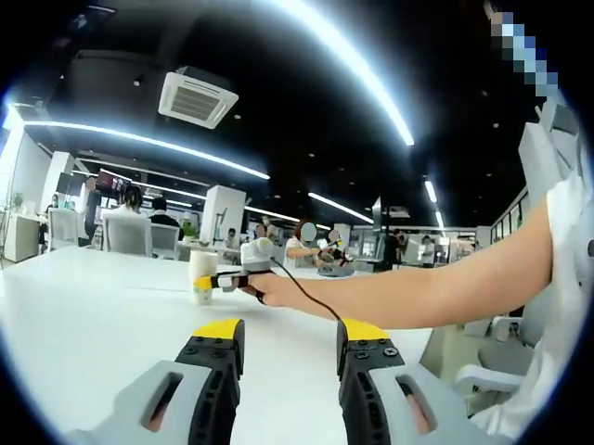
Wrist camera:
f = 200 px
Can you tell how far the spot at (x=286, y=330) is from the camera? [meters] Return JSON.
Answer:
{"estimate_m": 0.372}
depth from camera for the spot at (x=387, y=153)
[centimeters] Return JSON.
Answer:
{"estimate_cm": 295.8}
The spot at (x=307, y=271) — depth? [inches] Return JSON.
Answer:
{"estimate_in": 59.0}
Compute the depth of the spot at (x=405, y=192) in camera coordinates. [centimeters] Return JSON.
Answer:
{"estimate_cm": 419.5}
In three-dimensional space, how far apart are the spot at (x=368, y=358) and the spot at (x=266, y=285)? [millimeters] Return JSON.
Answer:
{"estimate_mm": 355}
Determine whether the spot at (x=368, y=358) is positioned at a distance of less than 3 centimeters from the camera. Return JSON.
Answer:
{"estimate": false}
